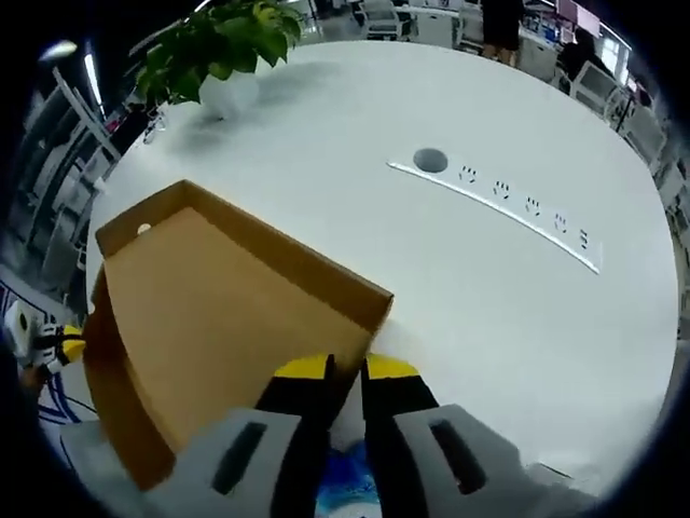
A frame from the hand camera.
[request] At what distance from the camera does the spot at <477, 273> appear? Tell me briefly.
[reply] It's roughly 170 millimetres from the lens.
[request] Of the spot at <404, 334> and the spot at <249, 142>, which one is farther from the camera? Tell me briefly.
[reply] The spot at <249, 142>, it's more distant.
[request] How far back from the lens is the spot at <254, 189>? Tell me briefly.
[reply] Approximately 264 millimetres.
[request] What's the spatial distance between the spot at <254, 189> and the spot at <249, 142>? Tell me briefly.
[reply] Around 126 millimetres, point to point.
